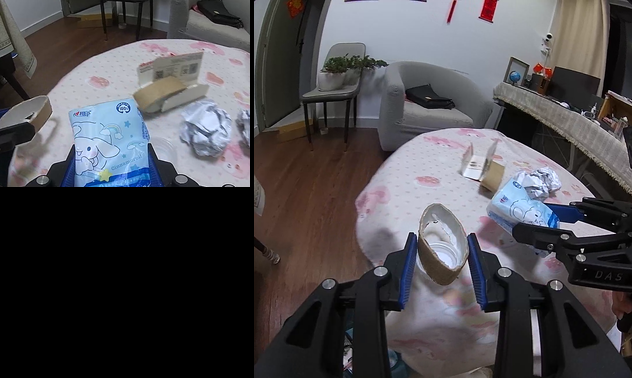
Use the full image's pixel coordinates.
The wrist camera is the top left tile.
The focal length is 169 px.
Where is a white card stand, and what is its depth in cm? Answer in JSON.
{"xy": [177, 67], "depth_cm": 18.4}
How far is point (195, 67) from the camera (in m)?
0.19
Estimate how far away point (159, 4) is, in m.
1.37
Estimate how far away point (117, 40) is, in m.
1.41
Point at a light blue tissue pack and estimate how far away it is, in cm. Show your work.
Location: (108, 149)
Edge pixels: (75, 153), (147, 149)
Size in the image = sqrt((147 - 75)^2 + (153 - 149)^2) = 72 px
Real size: about 4.8 cm
Depth = focal length * real size / size in the image = 169 * 4.8 / 72 = 11.3 cm
